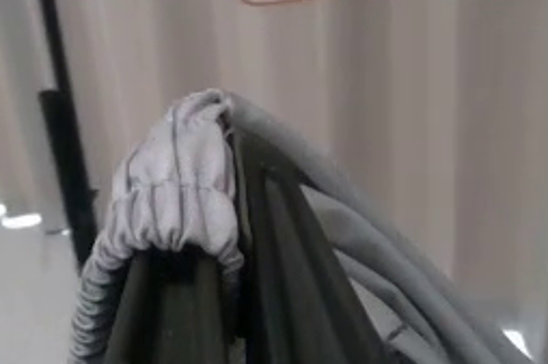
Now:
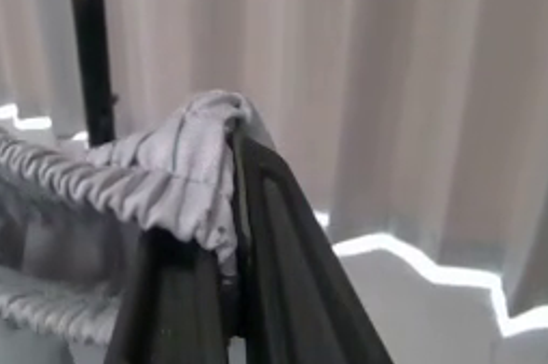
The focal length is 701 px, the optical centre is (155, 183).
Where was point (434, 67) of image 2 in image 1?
[421, 124]
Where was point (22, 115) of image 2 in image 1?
[10, 213]
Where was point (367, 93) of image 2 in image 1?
[356, 157]
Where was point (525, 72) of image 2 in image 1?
[514, 119]
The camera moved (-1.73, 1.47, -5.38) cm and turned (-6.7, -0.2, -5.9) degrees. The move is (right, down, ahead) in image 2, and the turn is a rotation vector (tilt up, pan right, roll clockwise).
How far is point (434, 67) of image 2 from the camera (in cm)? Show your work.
In image 1: (421, 124)
Lens distortion: small
Corrected for the turn = (421, 124) rotated by (6.7, 0.2, 5.9) degrees = (437, 69)
Parallax in x = 437 - 434 = 3 px, too small to triangulate
Depth: about 134.6 cm
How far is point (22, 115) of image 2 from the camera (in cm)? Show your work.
In image 1: (10, 213)
Lens distortion: small
Corrected for the turn = (10, 213) rotated by (6.7, 0.2, 5.9) degrees = (14, 116)
Parallax in x = 14 - 22 = -8 px, too small to triangulate
Depth: about 221.7 cm
